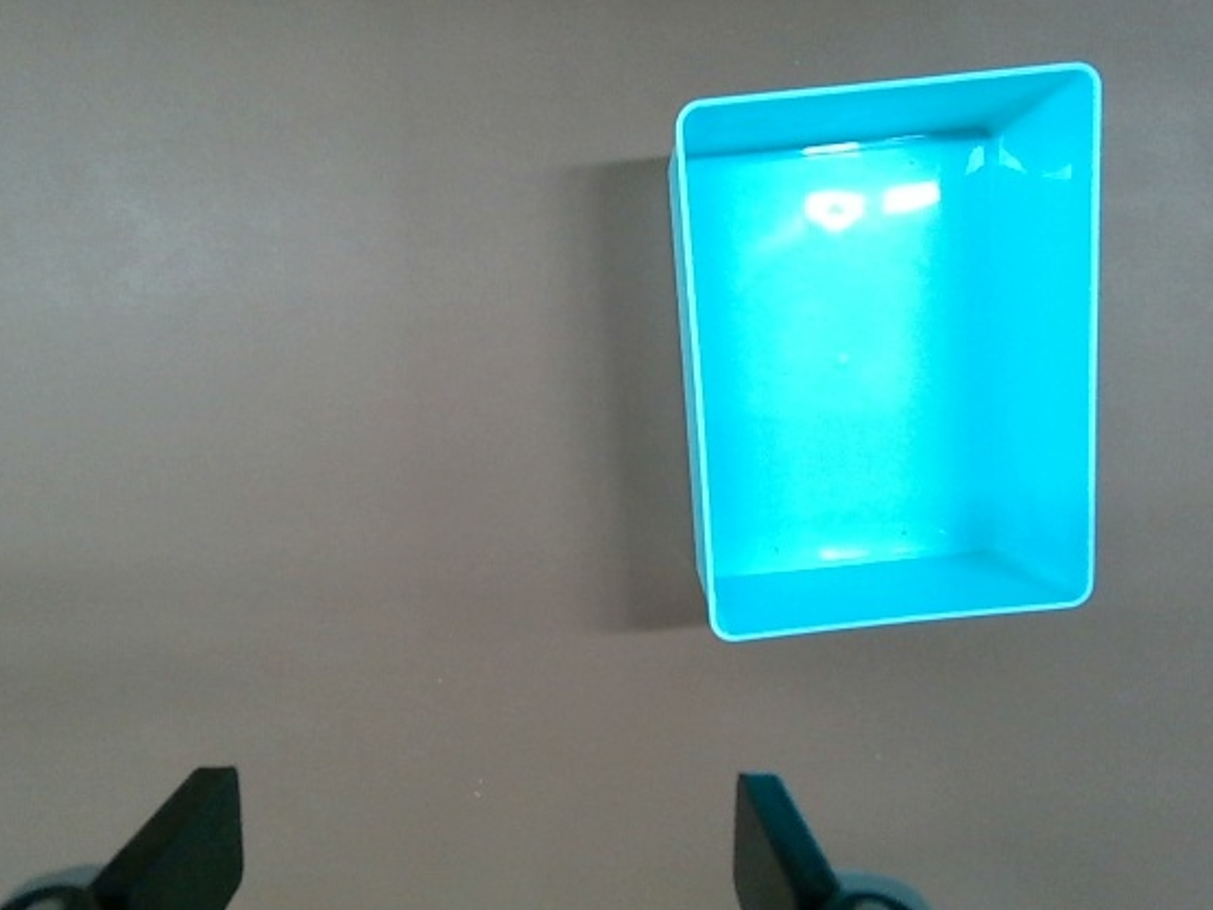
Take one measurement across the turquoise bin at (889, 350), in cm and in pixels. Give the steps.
Actual size ≈ 32.3 cm
Edge pixels: (880, 84), (921, 621)
Size in the image = √((921 − 880)² + (621 − 84)²) = 539 px
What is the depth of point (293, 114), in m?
0.565
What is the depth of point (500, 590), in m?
0.625
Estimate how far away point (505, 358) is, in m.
0.595
